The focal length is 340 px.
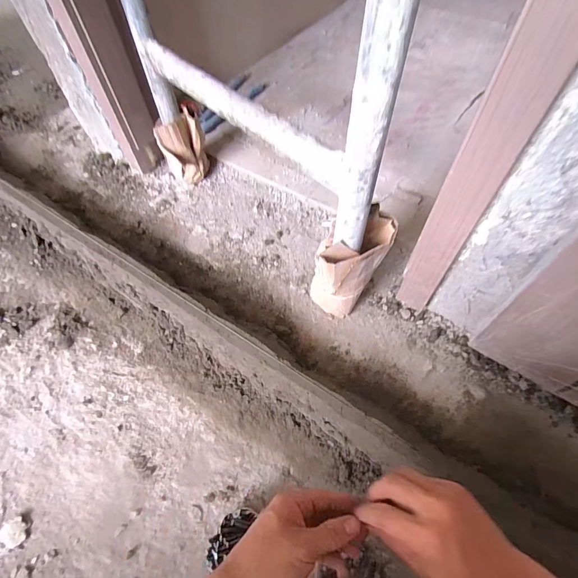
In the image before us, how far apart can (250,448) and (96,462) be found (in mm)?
273

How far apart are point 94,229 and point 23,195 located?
0.657 ft

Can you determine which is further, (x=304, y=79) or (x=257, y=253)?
(x=304, y=79)

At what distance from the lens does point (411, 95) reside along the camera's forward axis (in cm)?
118.2

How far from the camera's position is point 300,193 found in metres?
0.93

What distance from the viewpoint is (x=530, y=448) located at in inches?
22.58

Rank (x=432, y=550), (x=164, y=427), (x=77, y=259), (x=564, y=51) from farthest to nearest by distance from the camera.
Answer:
(x=77, y=259) → (x=164, y=427) → (x=564, y=51) → (x=432, y=550)

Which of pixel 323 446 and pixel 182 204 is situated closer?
pixel 323 446

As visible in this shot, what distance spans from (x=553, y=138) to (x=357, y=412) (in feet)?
1.50

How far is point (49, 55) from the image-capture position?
84.9cm

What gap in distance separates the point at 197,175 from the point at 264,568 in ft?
3.00

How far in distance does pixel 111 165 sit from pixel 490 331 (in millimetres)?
1096

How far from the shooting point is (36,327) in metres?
0.76

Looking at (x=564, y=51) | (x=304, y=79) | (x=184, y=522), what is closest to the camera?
(x=564, y=51)

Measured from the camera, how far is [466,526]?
0.27m

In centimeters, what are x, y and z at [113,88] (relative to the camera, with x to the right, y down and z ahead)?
(-42.1, -47.9, 81.0)

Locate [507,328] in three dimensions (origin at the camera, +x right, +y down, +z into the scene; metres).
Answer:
(0.329, 0.059, 0.511)

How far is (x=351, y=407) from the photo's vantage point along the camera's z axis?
0.57 meters

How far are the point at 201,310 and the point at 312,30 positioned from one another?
127.8 cm

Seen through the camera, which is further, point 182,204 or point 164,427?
point 182,204

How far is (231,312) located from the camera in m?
0.74

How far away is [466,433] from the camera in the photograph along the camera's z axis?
598 millimetres

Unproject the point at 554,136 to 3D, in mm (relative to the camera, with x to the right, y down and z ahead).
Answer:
(302, -174, 386)
